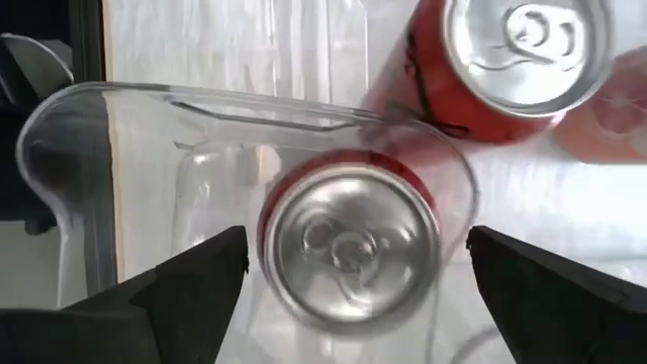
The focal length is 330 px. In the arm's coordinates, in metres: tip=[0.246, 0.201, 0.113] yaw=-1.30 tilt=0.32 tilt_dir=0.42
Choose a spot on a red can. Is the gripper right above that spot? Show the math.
Red can: at (601, 132)
Spot straight below the gripper: (350, 201)
Gap right in the image ≈ 0.140 m
Gap up in the image ≈ 0.044 m
Image right, in the arm's axes = (cos(yaw), sin(yaw)) = (cos(-1.30), sin(-1.30)) = (0.267, -0.964)
Image up, in the arm's axes = (-sin(yaw), cos(yaw)) = (0.964, 0.267)
Move = gap right × image right + gap up × image up = 0.140 × (0.267, -0.964) + 0.044 × (0.964, 0.267) = (0.080, -0.123) m
Target = tip + move = (0.246, 0.201) + (0.080, -0.123) = (0.326, 0.078) m
Distance to move = √(0.080² + (-0.123)²) = 0.147 m
Lined up (within 0.02 m)? 0.147 ≥ 0.02, so no
